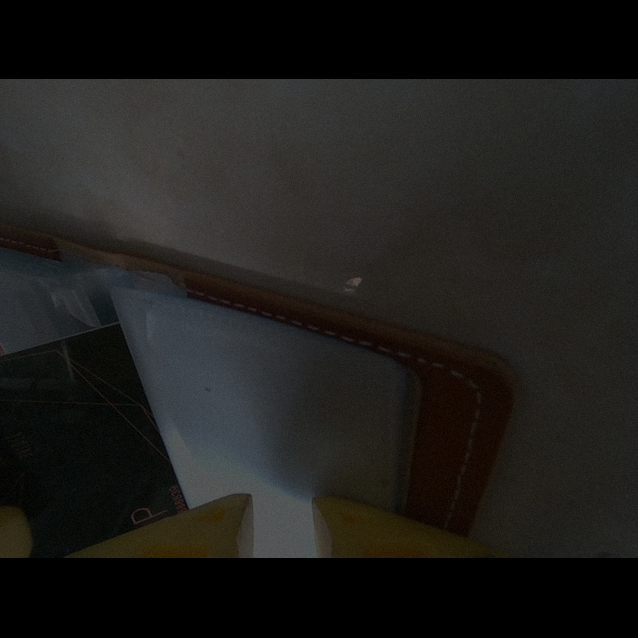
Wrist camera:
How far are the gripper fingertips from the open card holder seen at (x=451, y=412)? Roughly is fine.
2 inches
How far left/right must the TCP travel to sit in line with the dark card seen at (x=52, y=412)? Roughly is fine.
Left 2 inches
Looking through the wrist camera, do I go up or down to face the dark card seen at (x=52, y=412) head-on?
Up
